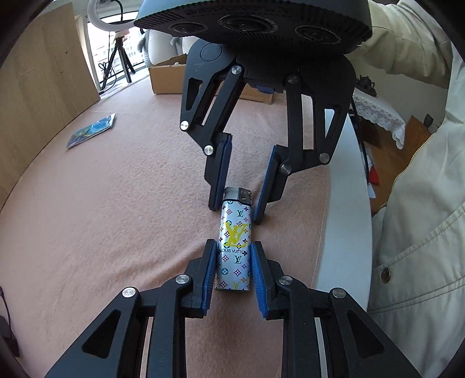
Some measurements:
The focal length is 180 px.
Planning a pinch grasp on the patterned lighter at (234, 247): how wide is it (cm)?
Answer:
2 centimetres
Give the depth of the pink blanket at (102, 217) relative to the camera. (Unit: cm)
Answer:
15 centimetres
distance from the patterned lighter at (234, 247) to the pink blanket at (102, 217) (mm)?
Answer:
137 millimetres
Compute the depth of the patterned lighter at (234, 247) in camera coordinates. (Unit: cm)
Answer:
12 centimetres
